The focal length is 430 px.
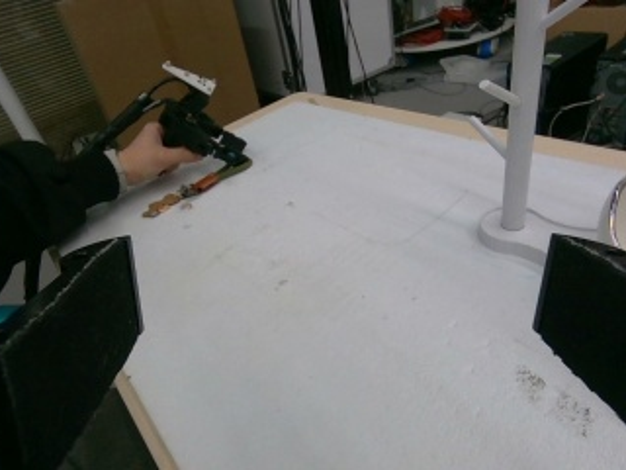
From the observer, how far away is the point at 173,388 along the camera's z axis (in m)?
0.34

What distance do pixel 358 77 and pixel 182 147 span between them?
2.10 m

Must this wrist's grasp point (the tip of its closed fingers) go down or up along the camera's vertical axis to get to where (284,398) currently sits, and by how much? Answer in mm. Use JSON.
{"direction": "down", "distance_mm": 116}

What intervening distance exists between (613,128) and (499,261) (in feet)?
5.22

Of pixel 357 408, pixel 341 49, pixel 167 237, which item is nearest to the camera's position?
pixel 357 408

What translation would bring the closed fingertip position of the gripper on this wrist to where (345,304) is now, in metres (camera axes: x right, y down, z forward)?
(0.025, 0.055, 0.269)

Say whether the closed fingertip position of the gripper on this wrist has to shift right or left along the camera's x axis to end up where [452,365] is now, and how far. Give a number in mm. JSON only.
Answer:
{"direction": "right", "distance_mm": 98}

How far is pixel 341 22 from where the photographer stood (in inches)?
58.03

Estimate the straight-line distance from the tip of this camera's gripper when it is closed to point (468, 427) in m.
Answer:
0.22

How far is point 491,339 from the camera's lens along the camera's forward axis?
1.064ft

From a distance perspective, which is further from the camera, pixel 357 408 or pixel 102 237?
pixel 102 237

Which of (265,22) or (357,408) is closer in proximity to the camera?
(357,408)

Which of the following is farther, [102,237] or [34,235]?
[102,237]

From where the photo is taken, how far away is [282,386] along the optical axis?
325mm

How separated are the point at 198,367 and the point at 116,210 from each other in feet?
1.22

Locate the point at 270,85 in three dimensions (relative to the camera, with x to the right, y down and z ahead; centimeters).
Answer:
(-24.3, -85.9, 242.7)

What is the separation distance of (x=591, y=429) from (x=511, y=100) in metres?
0.23

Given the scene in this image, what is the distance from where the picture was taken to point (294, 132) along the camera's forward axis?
2.390 feet

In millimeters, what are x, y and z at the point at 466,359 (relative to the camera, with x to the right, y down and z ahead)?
(111, 90, 315)

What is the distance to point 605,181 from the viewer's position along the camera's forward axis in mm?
453

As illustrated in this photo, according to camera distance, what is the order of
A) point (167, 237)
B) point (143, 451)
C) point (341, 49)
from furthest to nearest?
1. point (341, 49)
2. point (167, 237)
3. point (143, 451)

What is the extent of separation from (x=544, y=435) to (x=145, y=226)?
0.50 m

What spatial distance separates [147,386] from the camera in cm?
34.9

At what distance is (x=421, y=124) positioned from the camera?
650mm

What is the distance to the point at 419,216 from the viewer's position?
1.533 feet

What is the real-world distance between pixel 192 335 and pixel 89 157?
34.3cm

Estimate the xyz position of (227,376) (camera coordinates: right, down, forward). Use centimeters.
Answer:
(-6.9, 11.5, 34.2)
